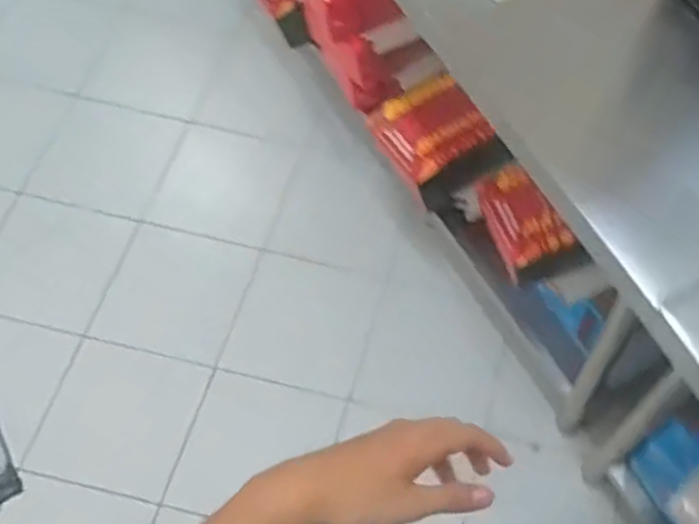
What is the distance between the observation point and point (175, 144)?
81.00 inches

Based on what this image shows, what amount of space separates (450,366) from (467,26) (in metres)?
0.839

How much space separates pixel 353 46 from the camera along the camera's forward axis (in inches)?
61.28

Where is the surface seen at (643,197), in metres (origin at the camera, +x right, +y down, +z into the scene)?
(0.428, -0.097, 1.043)

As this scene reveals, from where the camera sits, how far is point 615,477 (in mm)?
1351

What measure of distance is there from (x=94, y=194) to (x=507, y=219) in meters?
1.248

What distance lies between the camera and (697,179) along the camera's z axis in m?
0.986

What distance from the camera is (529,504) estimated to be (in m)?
1.446

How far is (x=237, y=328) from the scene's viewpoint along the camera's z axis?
6.175ft

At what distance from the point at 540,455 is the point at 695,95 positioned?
2.671ft

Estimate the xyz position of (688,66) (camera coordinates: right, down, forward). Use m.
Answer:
(0.466, -0.273, 0.984)

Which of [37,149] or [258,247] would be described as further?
[37,149]

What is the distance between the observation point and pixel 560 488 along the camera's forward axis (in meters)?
1.422

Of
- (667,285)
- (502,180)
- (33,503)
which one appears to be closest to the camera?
(667,285)

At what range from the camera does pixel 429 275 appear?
70.33 inches

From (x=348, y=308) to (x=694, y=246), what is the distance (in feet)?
3.300

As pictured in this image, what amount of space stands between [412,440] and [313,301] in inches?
55.27

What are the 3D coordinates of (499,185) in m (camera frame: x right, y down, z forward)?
(0.262, -0.133, 1.282)

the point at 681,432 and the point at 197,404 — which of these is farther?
the point at 197,404

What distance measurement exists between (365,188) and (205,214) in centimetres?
43.8

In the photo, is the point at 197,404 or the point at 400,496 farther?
the point at 197,404

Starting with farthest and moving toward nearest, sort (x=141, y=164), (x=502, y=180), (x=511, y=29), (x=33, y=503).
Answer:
(x=141, y=164) > (x=33, y=503) > (x=502, y=180) > (x=511, y=29)

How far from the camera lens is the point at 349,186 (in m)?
1.849
